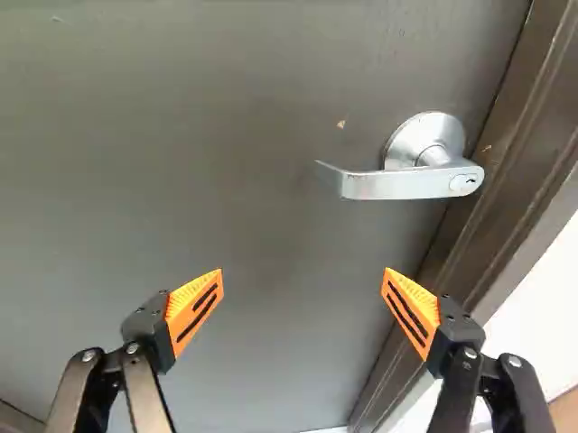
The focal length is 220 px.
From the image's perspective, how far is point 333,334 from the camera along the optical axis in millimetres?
417

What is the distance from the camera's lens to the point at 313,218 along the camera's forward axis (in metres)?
0.267

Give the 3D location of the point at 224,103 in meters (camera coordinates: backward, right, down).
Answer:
(-0.190, -0.064, -0.109)

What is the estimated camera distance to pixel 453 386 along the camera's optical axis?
0.088 m

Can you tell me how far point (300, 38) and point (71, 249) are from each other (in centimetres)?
33.9

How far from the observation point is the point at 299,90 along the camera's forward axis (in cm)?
19.1

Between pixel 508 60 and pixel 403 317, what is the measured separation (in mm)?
255

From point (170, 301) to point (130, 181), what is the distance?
15.7 cm

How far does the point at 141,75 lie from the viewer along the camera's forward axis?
0.568 feet

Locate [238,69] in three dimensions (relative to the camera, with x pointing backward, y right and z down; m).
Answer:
(-0.178, -0.048, -0.130)

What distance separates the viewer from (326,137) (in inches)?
8.50

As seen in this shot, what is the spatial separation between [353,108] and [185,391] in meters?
0.645

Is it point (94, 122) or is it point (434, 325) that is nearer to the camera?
point (434, 325)

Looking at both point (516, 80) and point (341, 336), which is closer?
point (516, 80)

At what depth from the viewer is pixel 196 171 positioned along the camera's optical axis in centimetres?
22.1

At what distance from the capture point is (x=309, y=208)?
25.9cm

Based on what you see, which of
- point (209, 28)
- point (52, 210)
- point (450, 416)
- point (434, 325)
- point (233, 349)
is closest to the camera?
point (450, 416)

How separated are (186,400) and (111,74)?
26.00 inches

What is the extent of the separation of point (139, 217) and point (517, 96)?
400 mm

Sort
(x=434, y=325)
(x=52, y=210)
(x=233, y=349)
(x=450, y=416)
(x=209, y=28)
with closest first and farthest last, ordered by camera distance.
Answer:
(x=450, y=416) < (x=434, y=325) < (x=209, y=28) < (x=52, y=210) < (x=233, y=349)

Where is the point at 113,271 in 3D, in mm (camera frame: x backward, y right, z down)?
(-278, -239, 59)

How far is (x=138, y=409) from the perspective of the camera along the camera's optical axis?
8.0 cm
